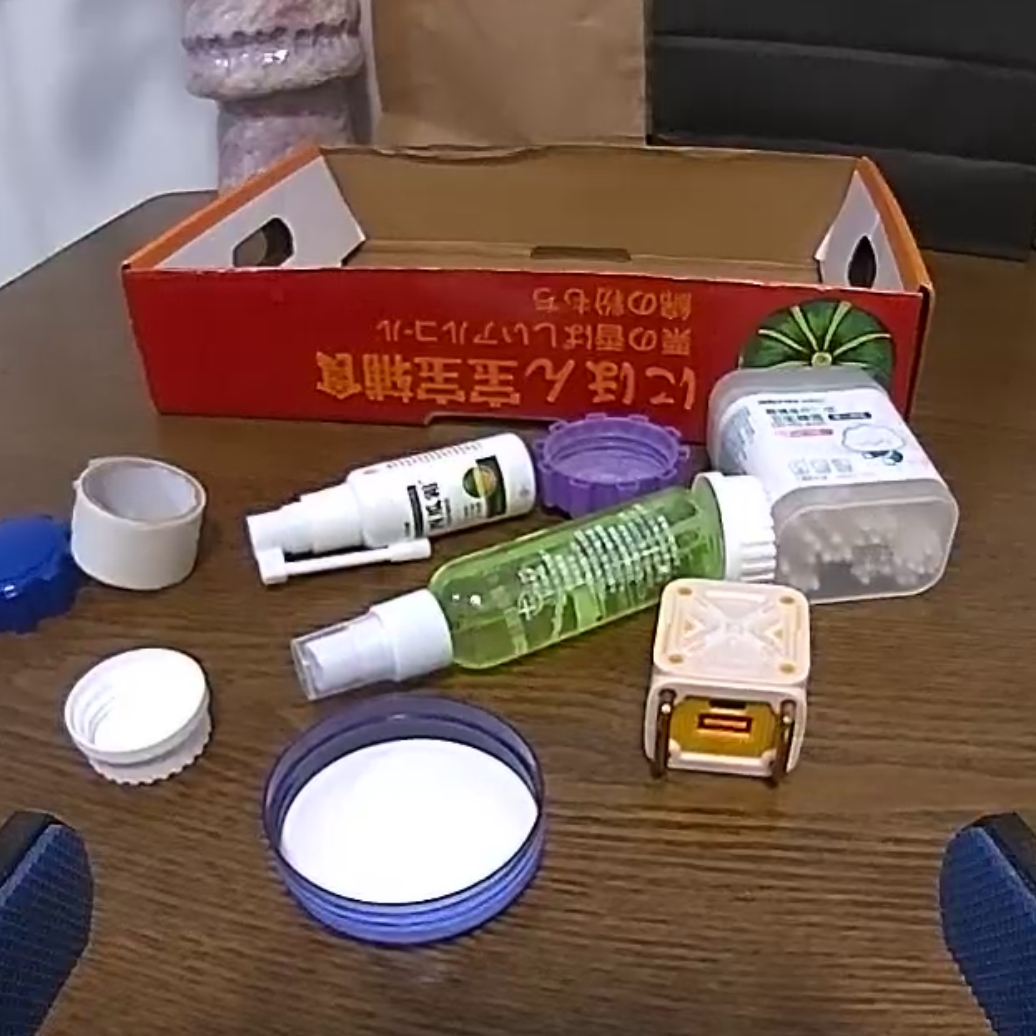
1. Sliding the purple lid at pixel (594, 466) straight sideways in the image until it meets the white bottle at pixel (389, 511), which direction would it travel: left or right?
Left
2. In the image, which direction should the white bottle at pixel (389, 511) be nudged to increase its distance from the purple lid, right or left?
Left
